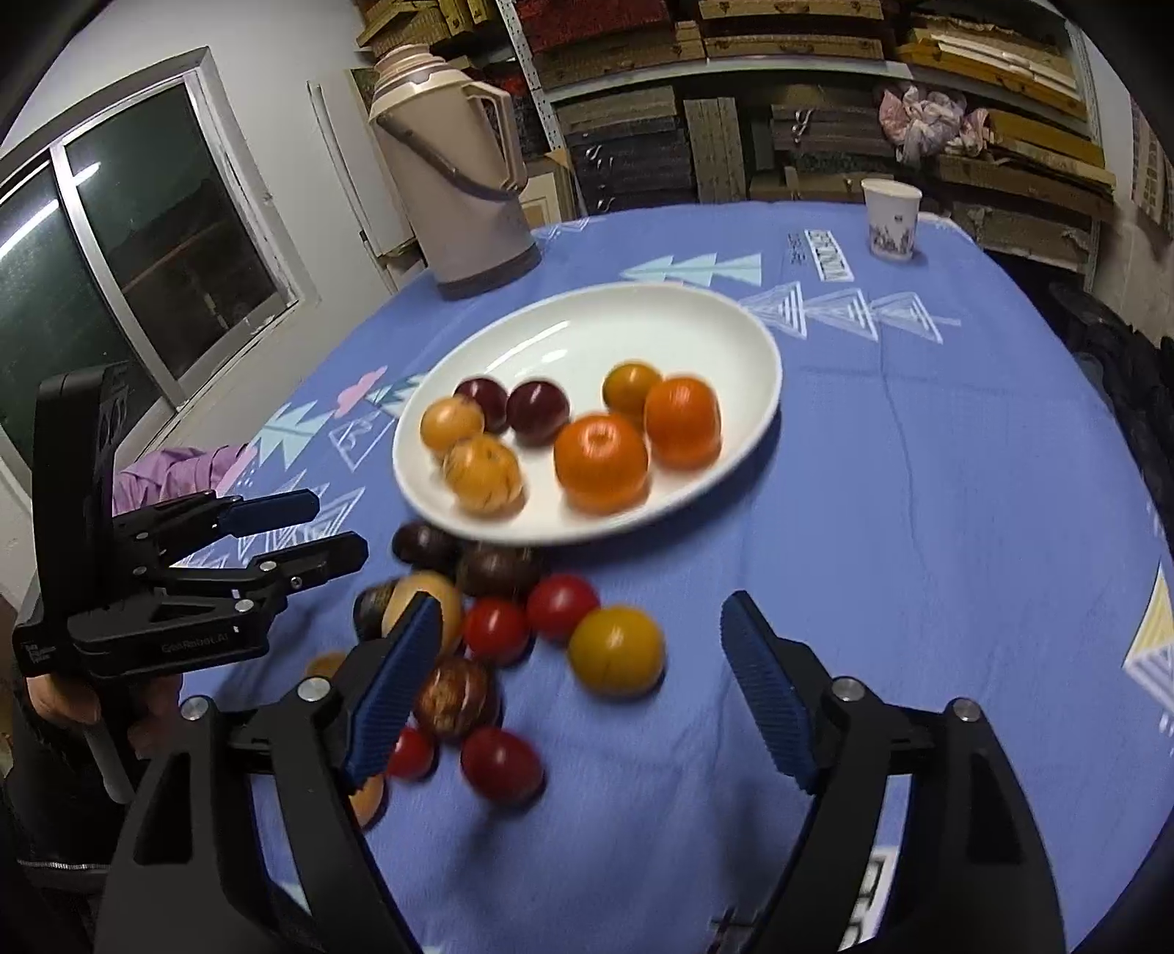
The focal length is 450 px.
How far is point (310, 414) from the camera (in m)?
0.46
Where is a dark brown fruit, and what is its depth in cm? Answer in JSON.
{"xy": [458, 697], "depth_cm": 16.9}
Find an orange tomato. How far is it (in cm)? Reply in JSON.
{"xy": [601, 455], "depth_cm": 21.0}
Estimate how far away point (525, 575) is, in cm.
19.4
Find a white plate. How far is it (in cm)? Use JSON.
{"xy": [569, 339], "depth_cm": 36.4}
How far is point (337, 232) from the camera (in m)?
1.25
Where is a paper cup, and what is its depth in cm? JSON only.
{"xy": [894, 203], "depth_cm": 31.4}
